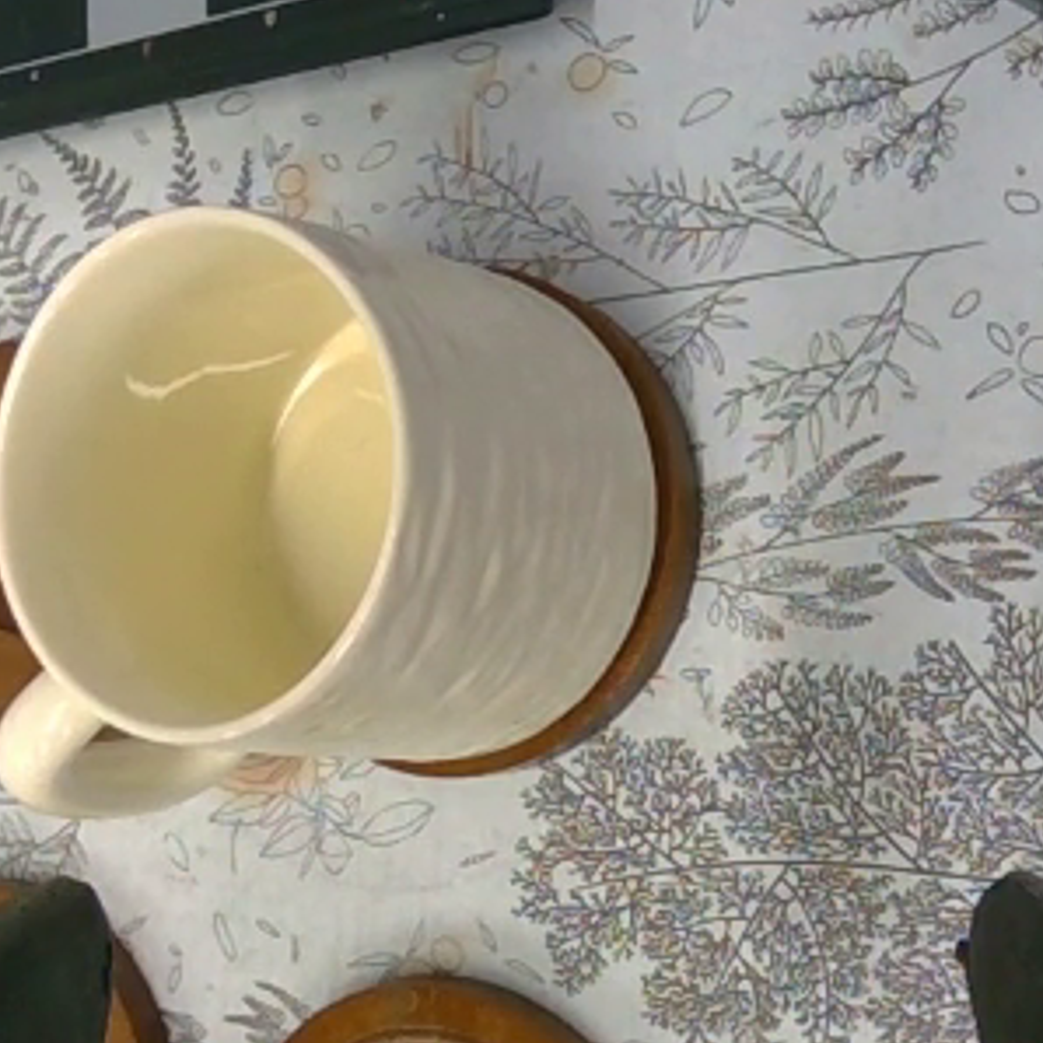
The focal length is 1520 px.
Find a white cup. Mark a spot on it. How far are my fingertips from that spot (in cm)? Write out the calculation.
Where the fingertips would meet: at (538, 907), depth ≈ 14.9 cm
White cup: at (320, 474), depth ≈ 32.6 cm
Forward = object depth − fingertip depth = 32.6 − 14.9 = 17.7 cm
Right of the fingertips ≈ -4.8 cm
Down from the fingertips ≈ -7.1 cm
Distance = √(forward² + right² + down²) = √(17.7² + (-4.8)² + (-7.1)²) = 19.7 cm
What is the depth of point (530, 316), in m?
0.280
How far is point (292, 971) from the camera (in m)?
0.363
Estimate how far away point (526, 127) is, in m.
0.328
